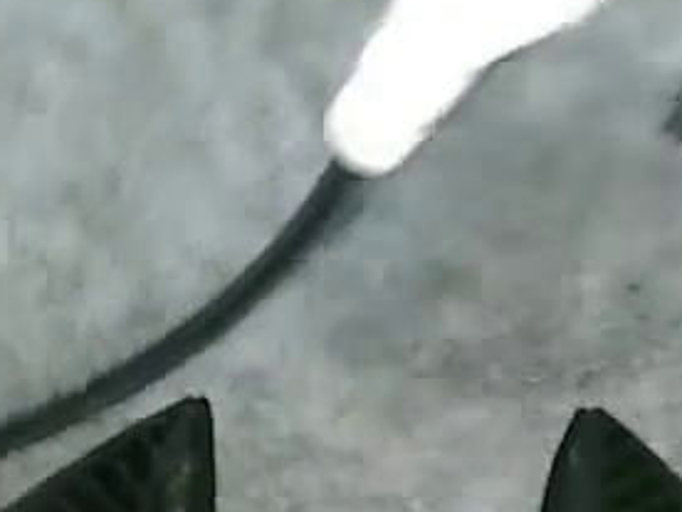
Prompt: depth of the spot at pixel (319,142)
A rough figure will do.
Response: ~5 in

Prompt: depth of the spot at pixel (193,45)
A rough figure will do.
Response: ~5 in

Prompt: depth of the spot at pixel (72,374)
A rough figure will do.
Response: ~6 in

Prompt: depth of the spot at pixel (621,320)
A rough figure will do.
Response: ~6 in

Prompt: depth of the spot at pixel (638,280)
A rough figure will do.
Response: ~5 in

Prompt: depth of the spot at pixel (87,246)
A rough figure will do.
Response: ~5 in

